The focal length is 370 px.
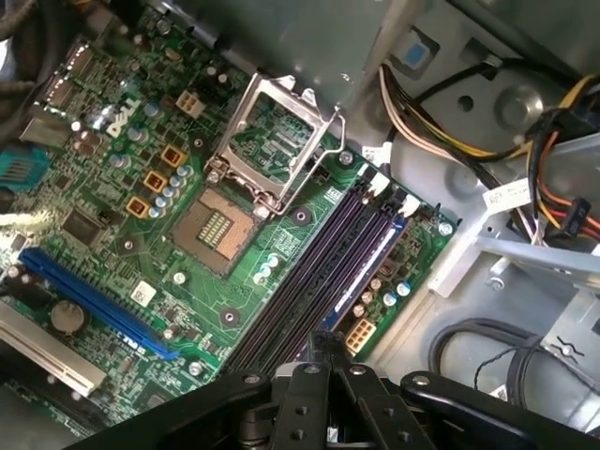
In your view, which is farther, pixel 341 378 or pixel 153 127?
pixel 153 127

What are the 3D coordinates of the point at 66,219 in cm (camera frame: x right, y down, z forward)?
(-14.2, -0.6, 22.2)

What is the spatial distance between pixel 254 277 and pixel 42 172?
14.4 cm

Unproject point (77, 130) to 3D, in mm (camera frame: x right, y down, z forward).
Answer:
(-130, -57, 214)

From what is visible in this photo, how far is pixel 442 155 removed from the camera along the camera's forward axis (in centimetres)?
22.3

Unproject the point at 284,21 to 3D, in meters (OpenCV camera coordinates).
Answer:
(-0.006, -0.079, 0.140)

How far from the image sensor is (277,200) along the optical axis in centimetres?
21.7

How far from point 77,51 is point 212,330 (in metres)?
0.184

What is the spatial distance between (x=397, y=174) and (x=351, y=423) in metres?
0.159

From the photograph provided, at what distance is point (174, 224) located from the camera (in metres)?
0.220

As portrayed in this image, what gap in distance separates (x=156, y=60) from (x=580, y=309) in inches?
10.42

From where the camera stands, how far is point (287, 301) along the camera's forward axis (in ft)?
0.717

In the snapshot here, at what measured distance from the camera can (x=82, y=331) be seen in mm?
227

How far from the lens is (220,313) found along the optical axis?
225 millimetres

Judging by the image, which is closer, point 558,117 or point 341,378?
point 341,378

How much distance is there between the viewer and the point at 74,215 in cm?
22.2

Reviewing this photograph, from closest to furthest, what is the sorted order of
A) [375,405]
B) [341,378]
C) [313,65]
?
[375,405]
[341,378]
[313,65]

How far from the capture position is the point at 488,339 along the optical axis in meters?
0.237

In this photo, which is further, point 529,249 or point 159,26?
point 159,26

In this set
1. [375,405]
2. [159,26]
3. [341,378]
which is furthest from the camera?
[159,26]

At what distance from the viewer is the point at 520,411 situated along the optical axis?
0.296 ft

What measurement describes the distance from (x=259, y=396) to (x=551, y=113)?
0.169 meters

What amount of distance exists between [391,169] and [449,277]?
0.075 metres
